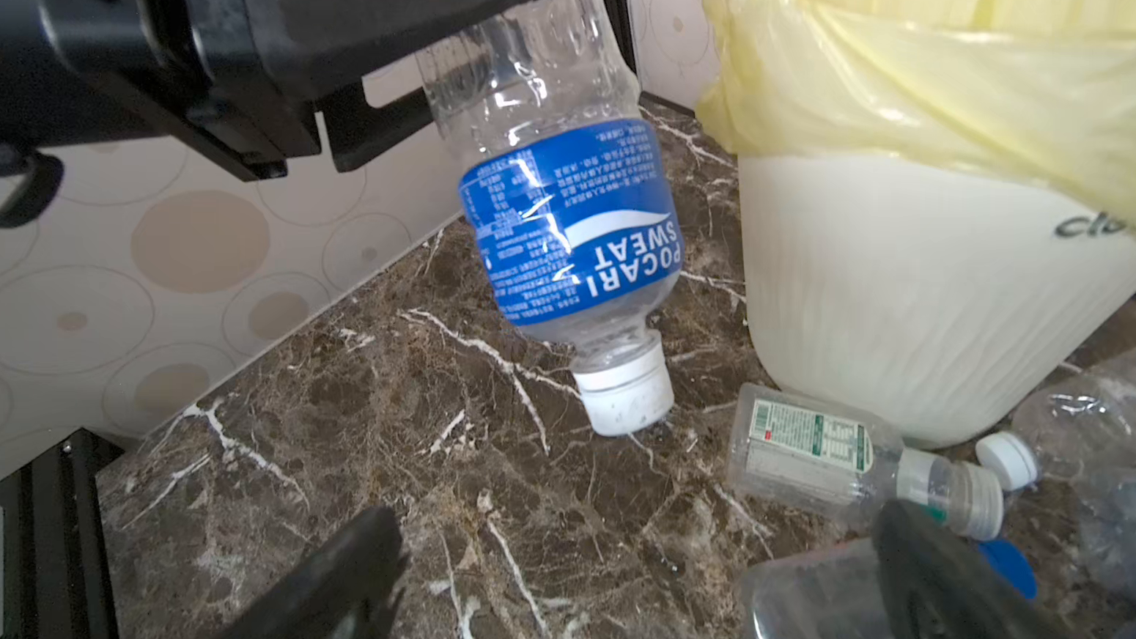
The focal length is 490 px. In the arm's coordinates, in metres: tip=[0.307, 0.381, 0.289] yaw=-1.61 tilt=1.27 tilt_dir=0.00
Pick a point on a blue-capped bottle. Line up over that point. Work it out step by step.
Blue-capped bottle: at (811, 605)
Where the gripper would land: below the image
Gap right in the image ≈ 0.066 m
Gap up in the image ≈ 0.032 m
Image right, in the arm's axes = (cos(yaw), sin(yaw)) = (cos(-1.61), sin(-1.61)) = (-0.039, -0.999)
Image up, in the arm's axes = (-sin(yaw), cos(yaw)) = (0.999, -0.039)
Move = gap right · image right + gap up · image up = 0.066 · (-0.039, -0.999) + 0.032 · (0.999, -0.039) = (0.029, -0.067) m
New position = tip + move = (0.307, 0.381) + (0.029, -0.067) = (0.336, 0.314) m
Length of the move = √(0.029² + (-0.067)²) = 0.073 m
Already lined up (within 0.02 m)? 0.073 ≥ 0.02, so no
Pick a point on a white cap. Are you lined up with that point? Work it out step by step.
White cap: at (1008, 460)
Where the gripper would land: below the image
Gap right in the image ≈ 0.214 m
Gap up in the image ≈ 0.106 m
Image right, in the arm's axes = (cos(yaw), sin(yaw)) = (cos(-1.61), sin(-1.61)) = (-0.039, -0.999)
Image up, in the arm's axes = (-sin(yaw), cos(yaw)) = (0.999, -0.039)
Move = gap right · image right + gap up · image up = 0.214 · (-0.039, -0.999) + 0.106 · (0.999, -0.039) = (0.098, -0.218) m
New position = tip + move = (0.307, 0.381) + (0.098, -0.218) = (0.405, 0.163) m
Length of the move = √(0.098² + (-0.218)²) = 0.239 m
Lined up (within 0.02 m)? 0.239 ≥ 0.02, so no
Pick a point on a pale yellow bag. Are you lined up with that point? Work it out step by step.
Pale yellow bag: at (1002, 64)
Where the gripper would land: below the image
Gap right in the image ≈ 0.119 m
Gap up in the image ≈ 0.113 m
Image right, in the arm's axes = (cos(yaw), sin(yaw)) = (cos(-1.61), sin(-1.61)) = (-0.039, -0.999)
Image up, in the arm's axes = (-sin(yaw), cos(yaw)) = (0.999, -0.039)
Move = gap right · image right + gap up · image up = 0.119 · (-0.039, -0.999) + 0.113 · (0.999, -0.039) = (0.108, -0.123) m
New position = tip + move = (0.307, 0.381) + (0.108, -0.123) = (0.415, 0.258) m
Length of the move = √(0.108² + (-0.123)²) = 0.164 m
Lined up (within 0.02 m)? 0.164 ≥ 0.02, so no
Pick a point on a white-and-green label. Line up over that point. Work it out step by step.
White-and-green label: at (811, 449)
Where the gripper would land: below the image
Gap right in the image ≈ 0.085 m
Gap up in the image ≈ 0.107 m
Image right, in the arm's axes = (cos(yaw), sin(yaw)) = (cos(-1.61), sin(-1.61)) = (-0.039, -0.999)
Image up, in the arm's axes = (-sin(yaw), cos(yaw)) = (0.999, -0.039)
Move = gap right · image right + gap up · image up = 0.085 · (-0.039, -0.999) + 0.107 · (0.999, -0.039) = (0.104, -0.089) m
New position = tip + move = (0.307, 0.381) + (0.104, -0.089) = (0.411, 0.292) m
Length of the move = √(0.104² + (-0.089)²) = 0.137 m
Already lined up (within 0.02 m)? 0.137 ≥ 0.02, so no
